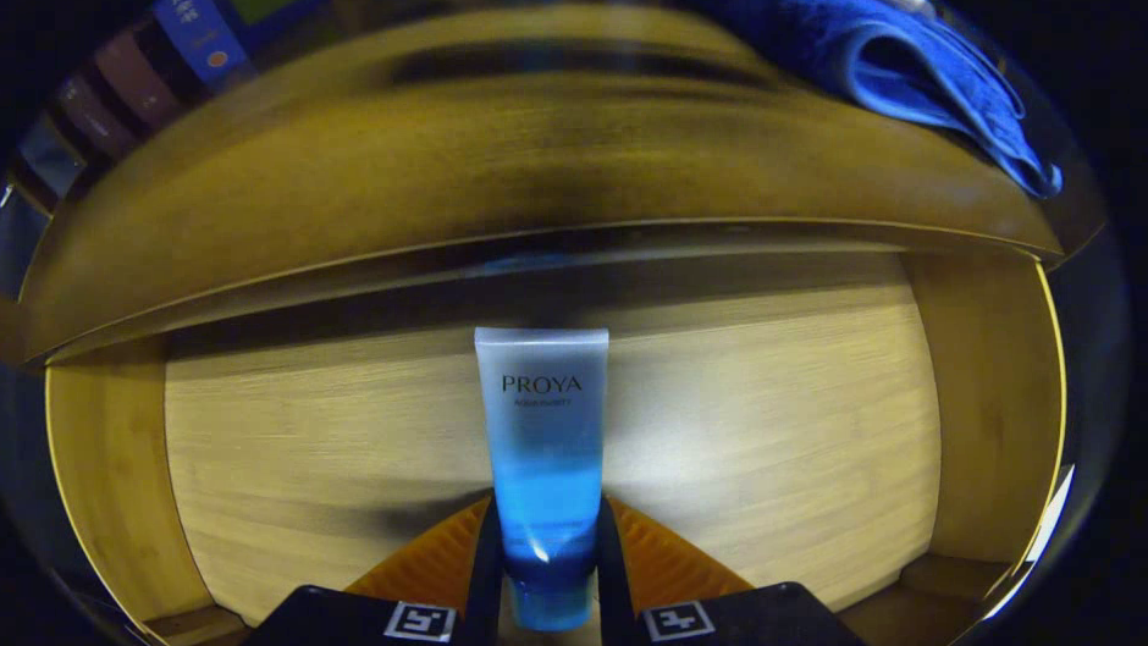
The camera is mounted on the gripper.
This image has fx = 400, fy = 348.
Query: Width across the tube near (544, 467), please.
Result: about 32 millimeters
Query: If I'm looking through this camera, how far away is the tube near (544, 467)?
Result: about 108 millimeters
